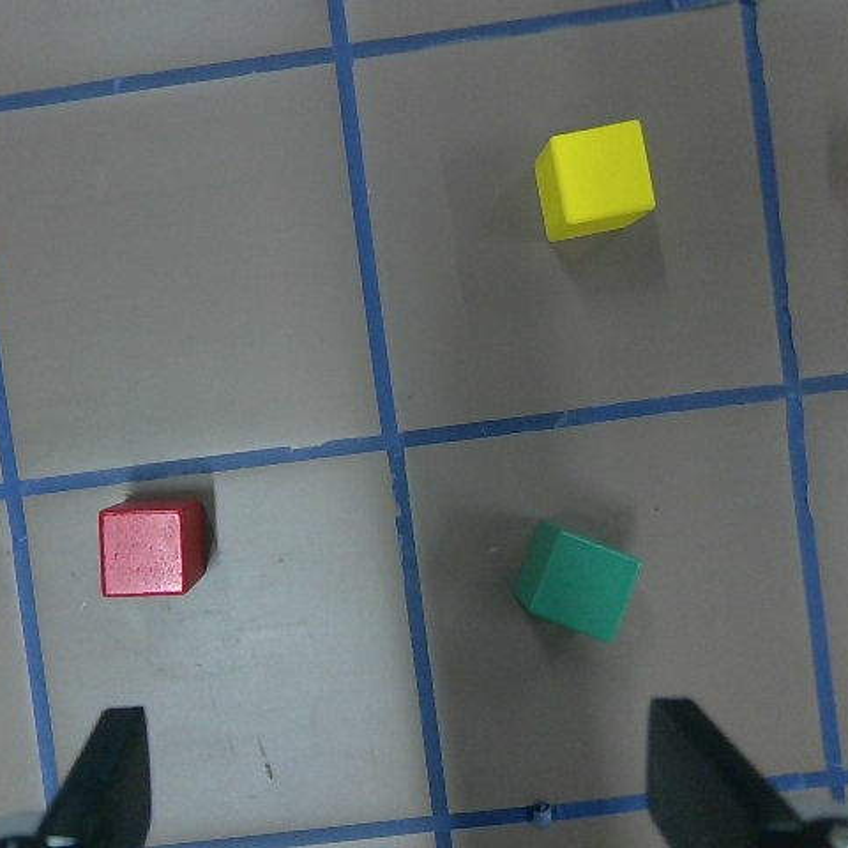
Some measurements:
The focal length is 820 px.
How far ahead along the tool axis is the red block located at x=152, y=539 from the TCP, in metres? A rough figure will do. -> Around 0.29 metres to go.
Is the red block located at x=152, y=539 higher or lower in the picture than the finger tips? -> In the picture, the red block located at x=152, y=539 appears higher than the finger tips.
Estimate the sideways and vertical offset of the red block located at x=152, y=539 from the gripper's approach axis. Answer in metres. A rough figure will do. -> Go 0.11 metres left and 0.04 metres down.
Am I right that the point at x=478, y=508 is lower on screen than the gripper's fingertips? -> No.
